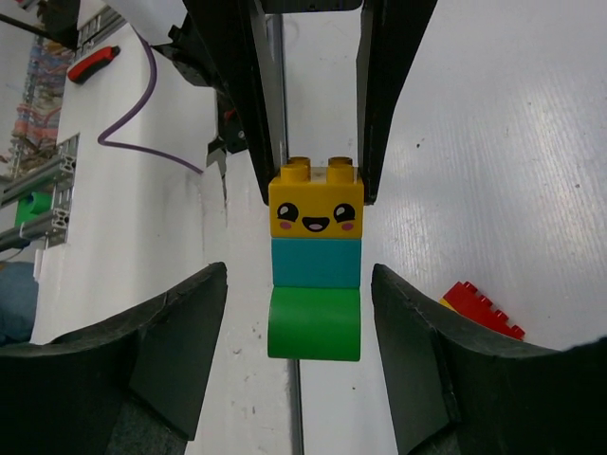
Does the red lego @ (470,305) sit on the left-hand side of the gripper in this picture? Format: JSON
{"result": false}

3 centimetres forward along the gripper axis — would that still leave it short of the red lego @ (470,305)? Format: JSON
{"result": true}

